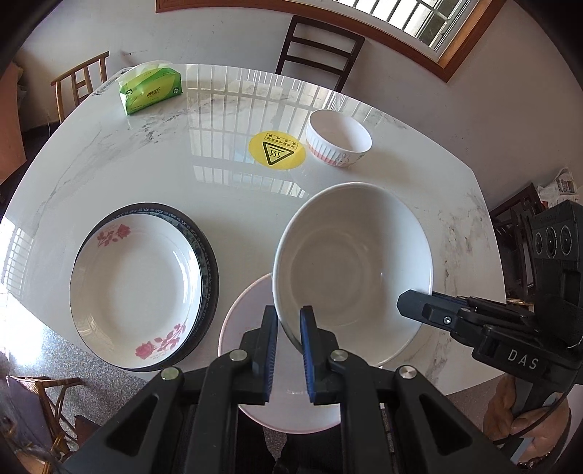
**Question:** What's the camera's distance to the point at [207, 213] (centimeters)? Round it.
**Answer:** 28

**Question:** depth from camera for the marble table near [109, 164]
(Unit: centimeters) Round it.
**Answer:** 27

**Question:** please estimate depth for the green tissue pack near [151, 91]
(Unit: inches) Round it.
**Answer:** 12

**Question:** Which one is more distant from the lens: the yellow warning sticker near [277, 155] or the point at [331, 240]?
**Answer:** yellow warning sticker near [277, 155]

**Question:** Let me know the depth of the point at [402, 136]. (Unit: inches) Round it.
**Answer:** 19

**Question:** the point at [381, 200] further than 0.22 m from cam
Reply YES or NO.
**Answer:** NO

